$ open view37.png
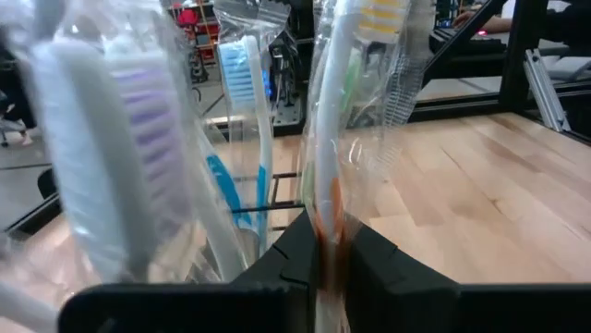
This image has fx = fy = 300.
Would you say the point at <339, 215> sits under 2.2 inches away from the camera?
no

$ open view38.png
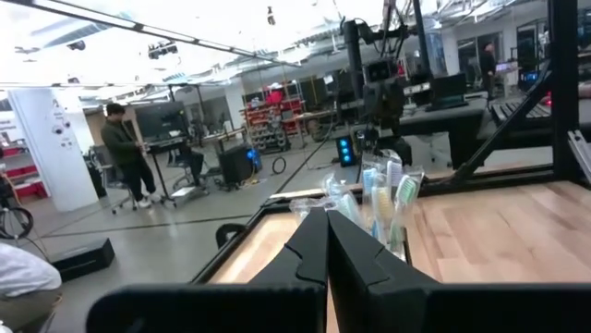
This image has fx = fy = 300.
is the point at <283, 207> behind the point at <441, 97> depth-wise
no

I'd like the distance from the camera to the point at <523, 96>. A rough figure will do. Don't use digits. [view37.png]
twenty-two inches

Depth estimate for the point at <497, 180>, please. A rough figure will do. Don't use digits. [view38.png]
twenty-seven inches

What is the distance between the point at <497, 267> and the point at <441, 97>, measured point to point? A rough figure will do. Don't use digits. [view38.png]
thirty-four inches

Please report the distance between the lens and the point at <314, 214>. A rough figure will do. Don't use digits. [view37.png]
three inches

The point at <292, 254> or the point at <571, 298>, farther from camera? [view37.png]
the point at <292, 254>

